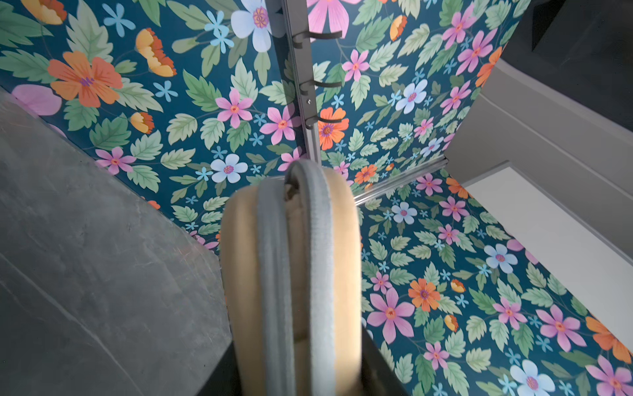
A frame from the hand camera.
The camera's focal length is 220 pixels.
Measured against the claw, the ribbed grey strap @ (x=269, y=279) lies left.
